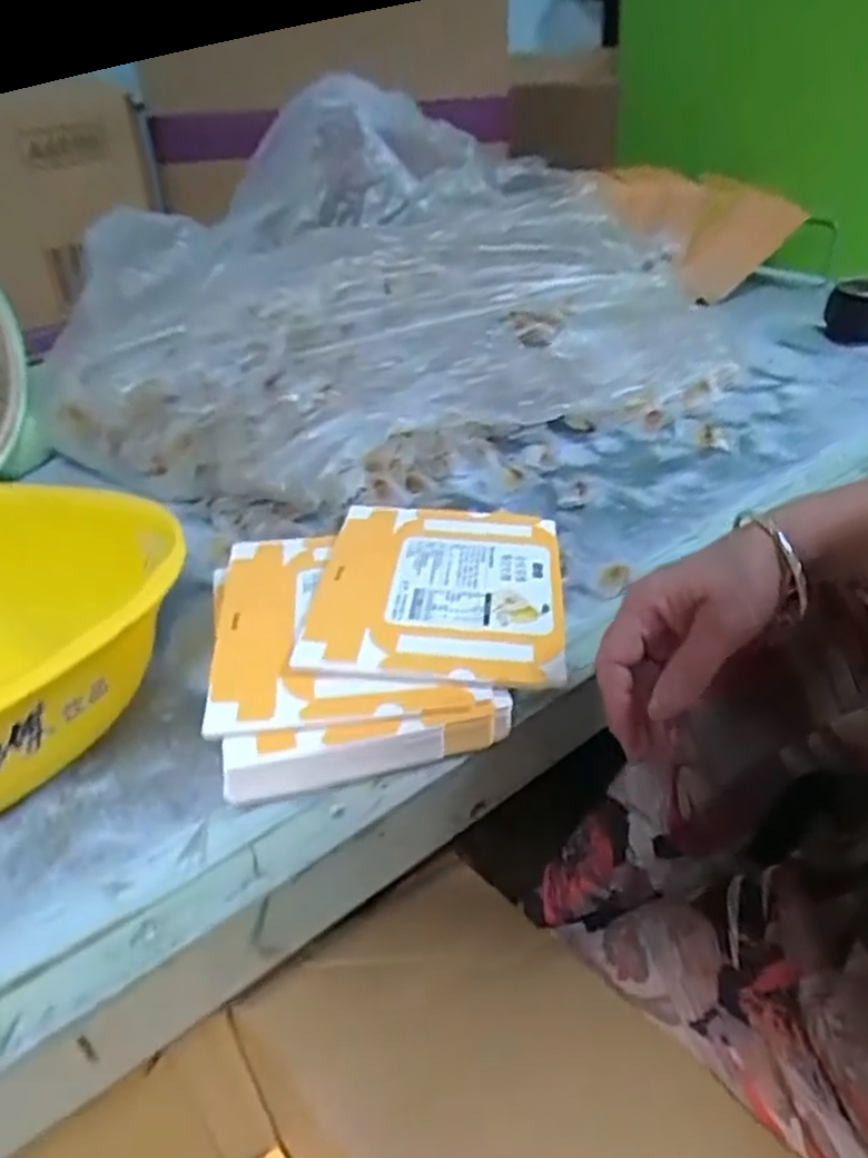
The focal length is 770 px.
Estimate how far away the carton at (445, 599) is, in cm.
44.7
